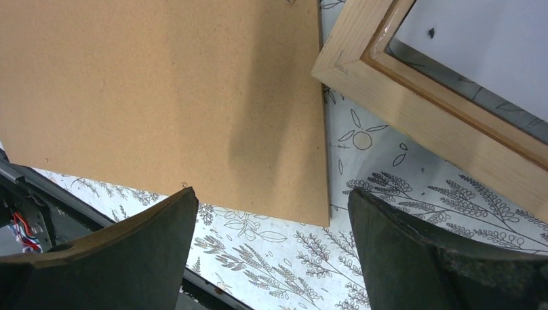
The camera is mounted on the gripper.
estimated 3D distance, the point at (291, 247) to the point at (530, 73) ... 15 cm
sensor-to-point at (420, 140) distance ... 11 cm
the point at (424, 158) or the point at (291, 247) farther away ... the point at (291, 247)
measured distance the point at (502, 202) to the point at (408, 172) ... 4 cm
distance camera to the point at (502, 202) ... 12 cm
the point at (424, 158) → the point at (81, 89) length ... 25 cm
